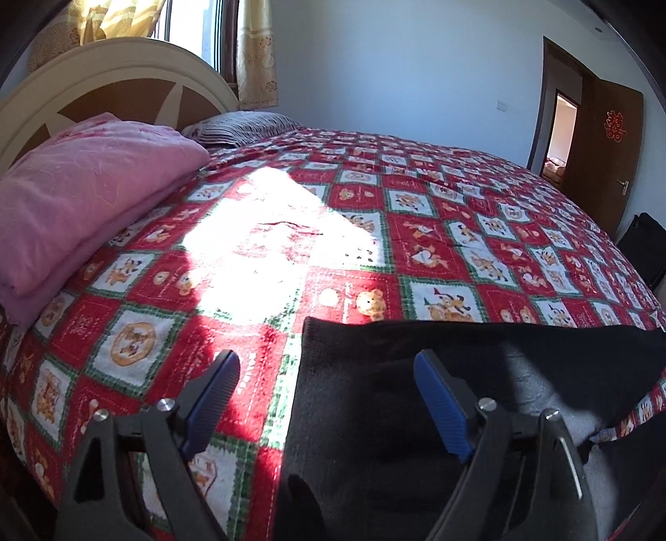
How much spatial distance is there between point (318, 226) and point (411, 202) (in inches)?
7.74

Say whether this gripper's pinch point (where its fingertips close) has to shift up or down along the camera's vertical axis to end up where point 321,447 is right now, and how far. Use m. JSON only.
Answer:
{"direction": "down", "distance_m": 0.060}

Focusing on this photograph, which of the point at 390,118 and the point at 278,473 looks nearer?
the point at 278,473

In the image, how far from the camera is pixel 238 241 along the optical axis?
306 mm

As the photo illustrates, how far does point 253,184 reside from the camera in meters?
0.461

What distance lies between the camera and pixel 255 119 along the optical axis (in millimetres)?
925

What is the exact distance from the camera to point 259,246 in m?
0.298

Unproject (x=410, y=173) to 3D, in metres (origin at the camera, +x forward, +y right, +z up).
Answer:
(0.545, 0.203, 0.265)

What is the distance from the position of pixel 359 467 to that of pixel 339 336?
0.093m

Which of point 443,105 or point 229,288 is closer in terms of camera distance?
point 229,288

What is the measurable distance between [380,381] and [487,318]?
14.7 centimetres

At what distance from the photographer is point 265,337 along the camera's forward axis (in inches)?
7.87

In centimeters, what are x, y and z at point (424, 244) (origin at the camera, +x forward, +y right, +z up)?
(32.7, 13.5, 5.4)

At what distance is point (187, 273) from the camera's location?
255 millimetres

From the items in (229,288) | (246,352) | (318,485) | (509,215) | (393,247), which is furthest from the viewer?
(509,215)

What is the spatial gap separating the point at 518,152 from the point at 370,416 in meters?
2.709

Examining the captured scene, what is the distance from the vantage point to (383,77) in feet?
5.014

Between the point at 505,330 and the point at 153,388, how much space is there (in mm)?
316

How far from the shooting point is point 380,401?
5.92 inches

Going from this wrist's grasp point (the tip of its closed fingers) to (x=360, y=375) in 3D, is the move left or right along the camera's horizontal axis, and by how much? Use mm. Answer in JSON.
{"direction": "right", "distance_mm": 24}

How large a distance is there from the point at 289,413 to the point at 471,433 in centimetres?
12.5

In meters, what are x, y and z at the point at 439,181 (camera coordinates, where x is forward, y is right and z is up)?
(0.533, 0.274, 0.246)

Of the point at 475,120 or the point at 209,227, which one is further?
the point at 475,120

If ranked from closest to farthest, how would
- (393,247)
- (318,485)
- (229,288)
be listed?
(318,485)
(229,288)
(393,247)

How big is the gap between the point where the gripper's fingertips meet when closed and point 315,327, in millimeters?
53

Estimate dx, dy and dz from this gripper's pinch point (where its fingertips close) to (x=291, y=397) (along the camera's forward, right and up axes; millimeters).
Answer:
(33, -23, -44)

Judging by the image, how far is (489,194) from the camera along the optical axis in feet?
1.790
